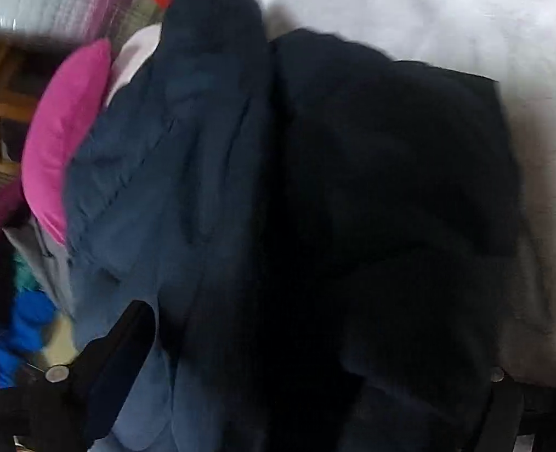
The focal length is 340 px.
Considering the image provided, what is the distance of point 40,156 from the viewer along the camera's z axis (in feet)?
1.59

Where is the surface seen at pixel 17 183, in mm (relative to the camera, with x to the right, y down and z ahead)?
(-832, -126, 840)

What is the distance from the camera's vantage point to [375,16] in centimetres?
16.1

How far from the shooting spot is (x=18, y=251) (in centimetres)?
72.2

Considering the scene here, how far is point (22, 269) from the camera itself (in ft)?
2.43

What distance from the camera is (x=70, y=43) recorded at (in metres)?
0.77

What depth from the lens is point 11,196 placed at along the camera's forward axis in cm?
80.1

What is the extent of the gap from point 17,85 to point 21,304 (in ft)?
2.10

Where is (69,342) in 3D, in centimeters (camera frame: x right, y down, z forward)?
(-54.1, 31.3, 72.7)

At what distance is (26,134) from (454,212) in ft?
3.79

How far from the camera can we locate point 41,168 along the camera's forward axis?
490 millimetres

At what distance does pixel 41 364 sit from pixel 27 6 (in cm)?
98.1

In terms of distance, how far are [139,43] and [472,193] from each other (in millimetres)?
599

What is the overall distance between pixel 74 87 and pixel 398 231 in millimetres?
562

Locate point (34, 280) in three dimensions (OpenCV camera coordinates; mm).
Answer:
(-667, 157, 745)

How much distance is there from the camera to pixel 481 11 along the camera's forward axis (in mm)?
114

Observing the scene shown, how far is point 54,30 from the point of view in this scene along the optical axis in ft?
2.32
